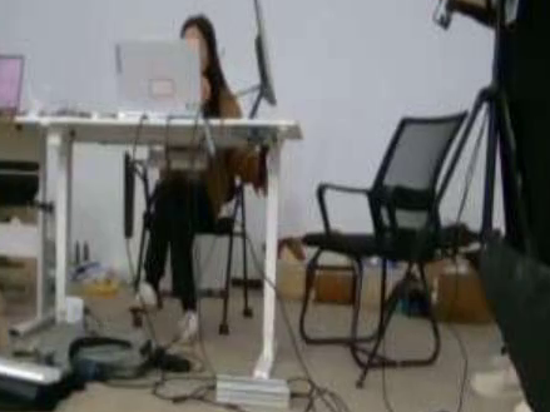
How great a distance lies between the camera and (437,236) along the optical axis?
2.778m

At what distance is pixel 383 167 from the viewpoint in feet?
10.402

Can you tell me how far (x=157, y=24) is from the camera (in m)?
4.506

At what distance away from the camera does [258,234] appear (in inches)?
173.76

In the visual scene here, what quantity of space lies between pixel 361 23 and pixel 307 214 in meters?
1.051

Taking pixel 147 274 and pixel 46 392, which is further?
pixel 147 274

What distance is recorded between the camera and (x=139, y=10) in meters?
4.526

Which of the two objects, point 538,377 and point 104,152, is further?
point 104,152

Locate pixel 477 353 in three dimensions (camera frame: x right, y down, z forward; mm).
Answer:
(958, 534, 3019)

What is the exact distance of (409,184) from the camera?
297.4 cm

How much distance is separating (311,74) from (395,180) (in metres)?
1.505

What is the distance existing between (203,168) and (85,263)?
6.234 feet

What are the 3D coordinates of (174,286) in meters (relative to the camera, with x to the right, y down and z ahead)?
(-0.490, 0.297, 2.966)

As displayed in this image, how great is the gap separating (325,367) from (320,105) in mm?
2104

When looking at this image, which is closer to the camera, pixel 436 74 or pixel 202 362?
pixel 202 362

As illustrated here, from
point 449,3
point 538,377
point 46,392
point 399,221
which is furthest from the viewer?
point 399,221

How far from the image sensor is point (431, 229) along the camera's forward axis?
275.2 cm

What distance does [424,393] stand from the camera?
7.540 ft

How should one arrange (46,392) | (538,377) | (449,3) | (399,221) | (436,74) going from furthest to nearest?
(436,74)
(399,221)
(449,3)
(46,392)
(538,377)

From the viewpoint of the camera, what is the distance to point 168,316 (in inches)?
119.84

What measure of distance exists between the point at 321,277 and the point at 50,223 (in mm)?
1831

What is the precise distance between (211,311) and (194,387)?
47.64 inches

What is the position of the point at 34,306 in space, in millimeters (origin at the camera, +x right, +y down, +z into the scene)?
(-1234, 385, 2998)
